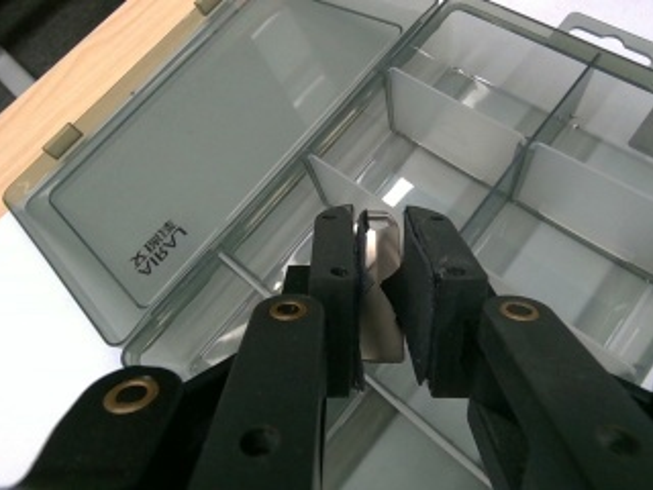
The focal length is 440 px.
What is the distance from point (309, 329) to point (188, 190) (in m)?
0.161

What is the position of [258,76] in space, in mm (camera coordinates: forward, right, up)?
(233, -35, 88)

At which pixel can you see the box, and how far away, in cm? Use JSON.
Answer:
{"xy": [633, 162], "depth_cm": 17.8}

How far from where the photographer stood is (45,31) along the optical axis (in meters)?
1.215

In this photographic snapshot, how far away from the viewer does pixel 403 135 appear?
0.205m

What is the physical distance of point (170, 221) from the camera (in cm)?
20.4

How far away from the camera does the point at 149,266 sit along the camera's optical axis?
189 millimetres

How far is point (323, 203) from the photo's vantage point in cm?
19.5

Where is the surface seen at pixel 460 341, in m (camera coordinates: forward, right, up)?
(0.080, 0.025, -0.018)

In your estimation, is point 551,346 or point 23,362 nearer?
point 551,346

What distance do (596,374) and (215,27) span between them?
0.851 ft

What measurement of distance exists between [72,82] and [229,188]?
0.172m

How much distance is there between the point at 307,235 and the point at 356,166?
0.040 m

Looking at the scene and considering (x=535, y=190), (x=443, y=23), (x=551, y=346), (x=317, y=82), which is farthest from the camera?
(x=317, y=82)

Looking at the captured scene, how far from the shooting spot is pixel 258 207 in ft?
0.544

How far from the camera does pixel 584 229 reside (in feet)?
0.539

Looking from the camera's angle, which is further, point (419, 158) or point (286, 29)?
point (286, 29)

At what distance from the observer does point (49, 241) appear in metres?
0.214
